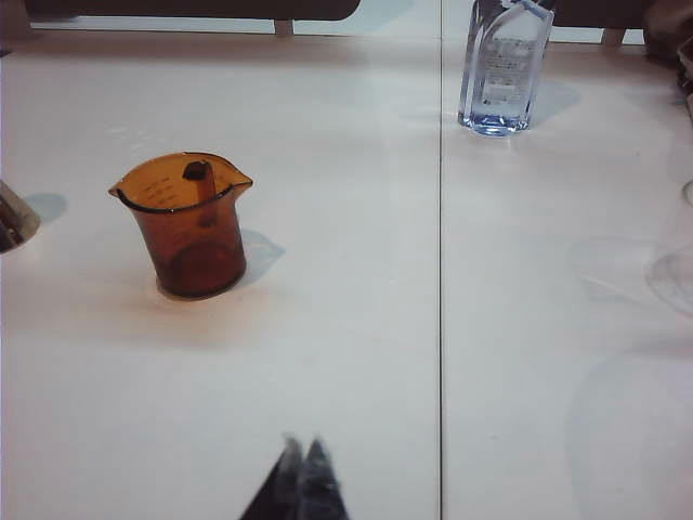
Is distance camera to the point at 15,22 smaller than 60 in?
Yes.
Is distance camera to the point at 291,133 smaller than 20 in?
Yes.
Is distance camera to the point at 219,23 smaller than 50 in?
Yes.
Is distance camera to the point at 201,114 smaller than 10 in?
No.
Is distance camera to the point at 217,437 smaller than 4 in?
No.
